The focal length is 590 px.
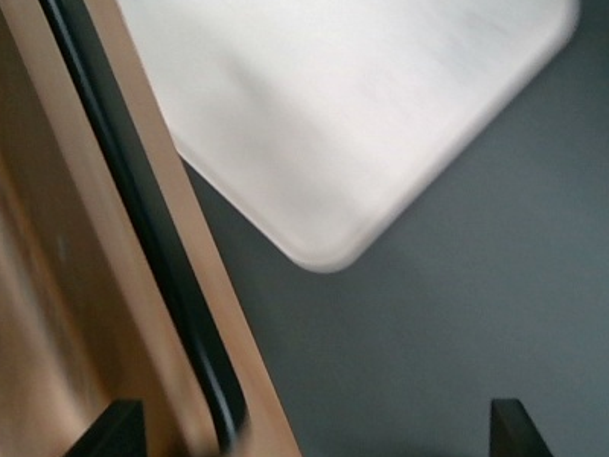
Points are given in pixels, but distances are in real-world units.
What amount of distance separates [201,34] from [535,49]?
9.20 inches

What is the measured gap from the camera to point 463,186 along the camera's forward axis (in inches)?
16.09

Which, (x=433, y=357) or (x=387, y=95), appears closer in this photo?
(x=387, y=95)

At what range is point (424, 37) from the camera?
1.281 ft

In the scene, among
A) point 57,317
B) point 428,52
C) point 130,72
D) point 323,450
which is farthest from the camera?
point 323,450

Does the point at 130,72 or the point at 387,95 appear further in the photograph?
the point at 387,95

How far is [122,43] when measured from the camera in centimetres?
23.5

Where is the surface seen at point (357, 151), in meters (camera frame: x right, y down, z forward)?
(0.038, -0.055, 0.419)

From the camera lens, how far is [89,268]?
0.181 m

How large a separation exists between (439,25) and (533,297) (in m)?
0.204

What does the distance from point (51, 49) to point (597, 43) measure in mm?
332

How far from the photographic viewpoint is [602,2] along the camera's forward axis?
36.1cm

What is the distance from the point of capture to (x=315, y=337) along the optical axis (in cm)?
46.2

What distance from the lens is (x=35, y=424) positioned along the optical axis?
16.7cm

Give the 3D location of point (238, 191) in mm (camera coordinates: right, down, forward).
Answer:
(-49, -28, 446)

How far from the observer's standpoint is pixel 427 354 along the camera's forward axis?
444 mm

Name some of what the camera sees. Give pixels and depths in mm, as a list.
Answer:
- handle (136, 172): 166 mm

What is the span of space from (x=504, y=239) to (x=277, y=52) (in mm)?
210
